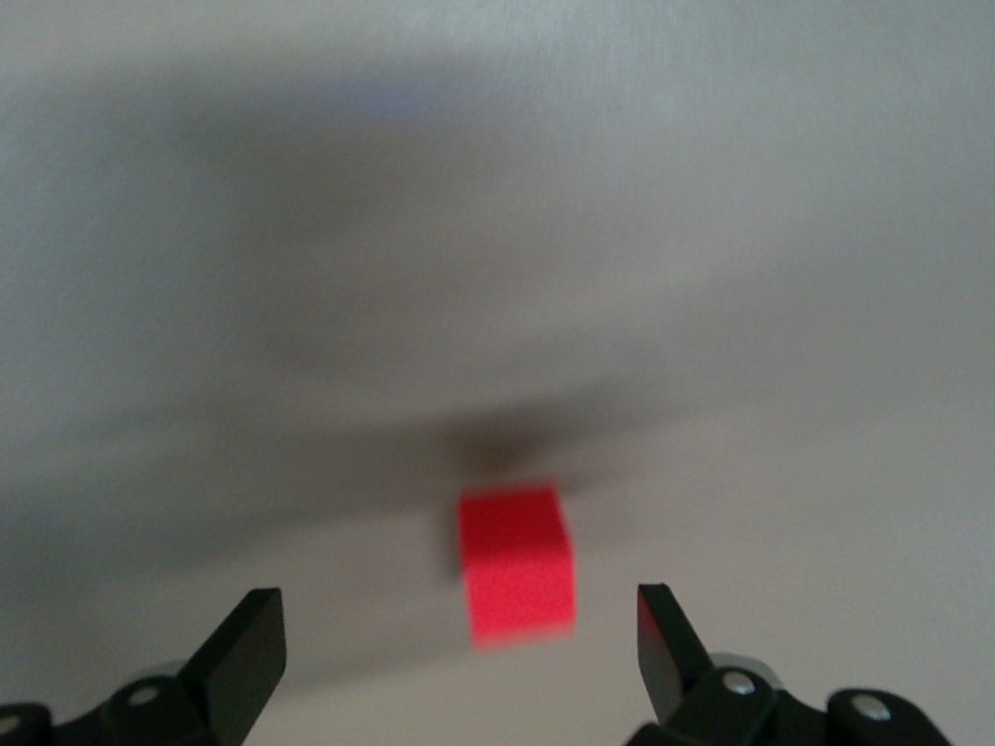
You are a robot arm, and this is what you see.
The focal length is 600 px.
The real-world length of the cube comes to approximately 47 mm.
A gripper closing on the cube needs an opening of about 31 mm.
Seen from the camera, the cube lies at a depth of 168 mm.
